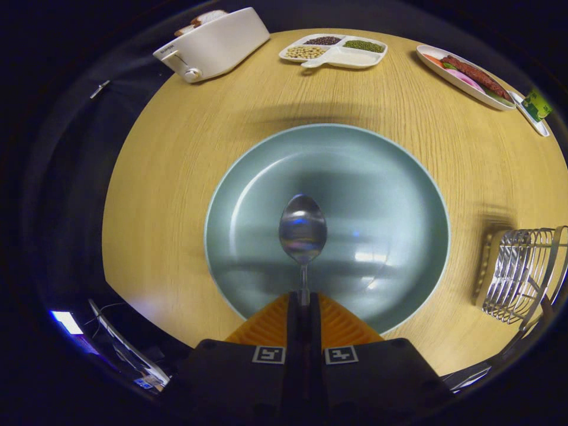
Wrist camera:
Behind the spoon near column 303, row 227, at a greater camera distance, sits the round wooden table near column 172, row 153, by 106 millimeters.
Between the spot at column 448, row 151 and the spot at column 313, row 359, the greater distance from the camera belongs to the spot at column 448, row 151.
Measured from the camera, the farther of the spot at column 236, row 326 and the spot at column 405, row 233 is the spot at column 236, row 326.
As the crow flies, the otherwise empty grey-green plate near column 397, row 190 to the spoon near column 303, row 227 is 90 millimeters.
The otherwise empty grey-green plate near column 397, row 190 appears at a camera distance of 146 millimeters.
